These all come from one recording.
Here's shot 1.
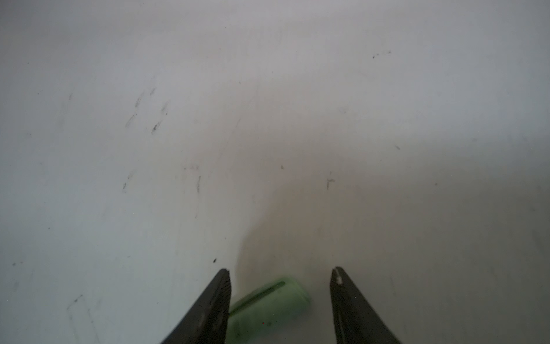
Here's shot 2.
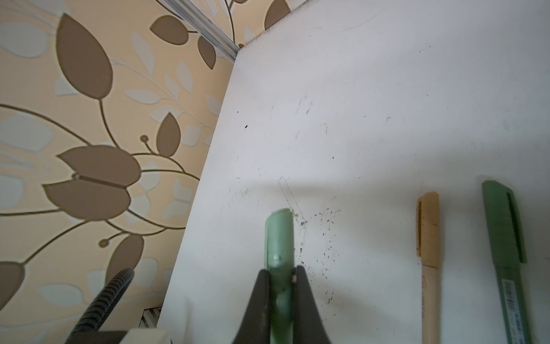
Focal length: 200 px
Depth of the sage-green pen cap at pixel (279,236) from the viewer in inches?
about 3.8 inches
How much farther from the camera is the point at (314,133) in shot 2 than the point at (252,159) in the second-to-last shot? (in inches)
6.8 inches
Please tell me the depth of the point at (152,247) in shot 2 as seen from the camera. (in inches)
about 19.5 inches
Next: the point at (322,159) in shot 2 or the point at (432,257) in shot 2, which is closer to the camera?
the point at (432,257) in shot 2
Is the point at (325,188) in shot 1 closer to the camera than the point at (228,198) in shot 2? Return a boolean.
true
